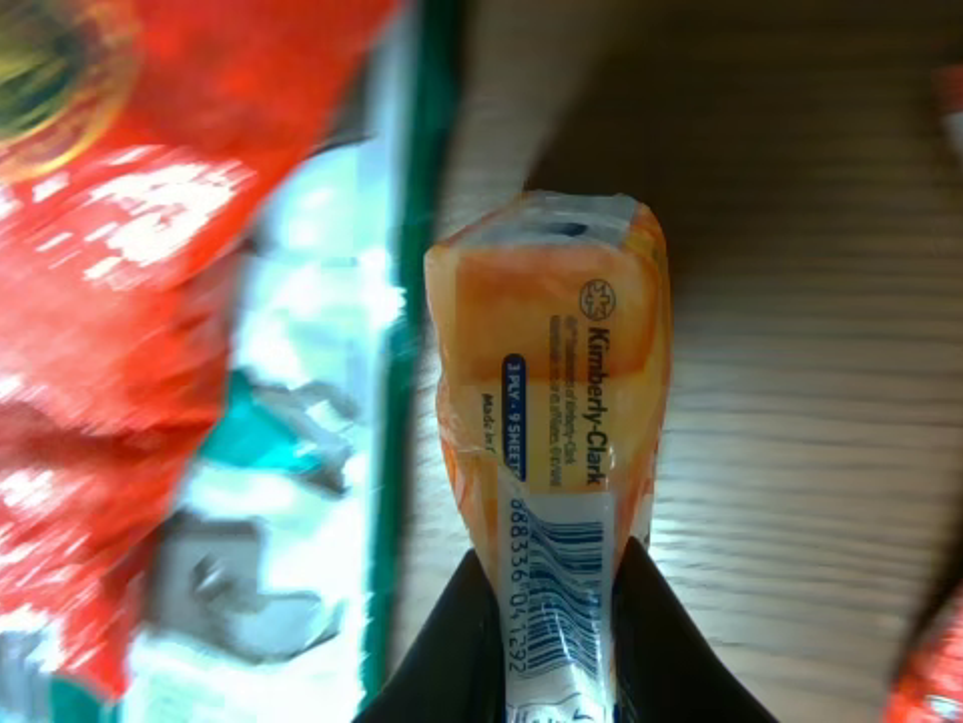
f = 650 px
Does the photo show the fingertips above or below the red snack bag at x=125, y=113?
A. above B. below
B.
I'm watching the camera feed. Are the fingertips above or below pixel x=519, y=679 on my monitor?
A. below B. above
B.
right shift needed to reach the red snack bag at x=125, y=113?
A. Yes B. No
B.
